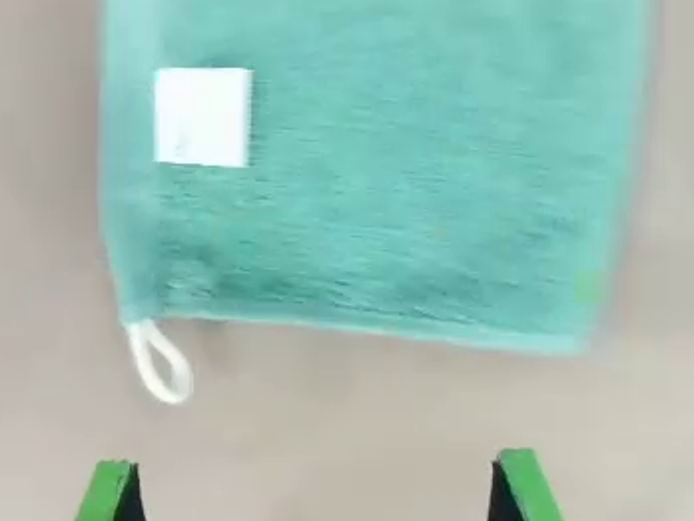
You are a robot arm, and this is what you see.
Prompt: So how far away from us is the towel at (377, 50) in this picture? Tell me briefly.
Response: Roughly 22.5 cm.

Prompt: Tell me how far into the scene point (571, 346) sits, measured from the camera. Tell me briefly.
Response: It's about 25.7 cm away.

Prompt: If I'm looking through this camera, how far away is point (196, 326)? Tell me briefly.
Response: 25.8 cm, roughly.

